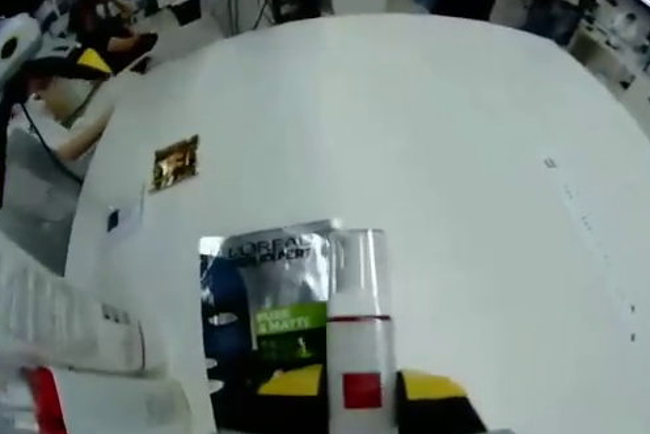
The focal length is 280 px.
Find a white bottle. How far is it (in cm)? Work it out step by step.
Position in the image: (358, 328)
Edge pixels: (326, 361), (395, 361)
Span in the image = 395 − 326 = 69 px
Real span ≈ 2.7 cm
Distance = focal length × real span ÷ span in the image = 280 × 2.7 ÷ 69 = 11.0 cm
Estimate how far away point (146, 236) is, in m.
0.199
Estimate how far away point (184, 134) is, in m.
0.255
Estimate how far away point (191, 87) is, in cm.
30.0
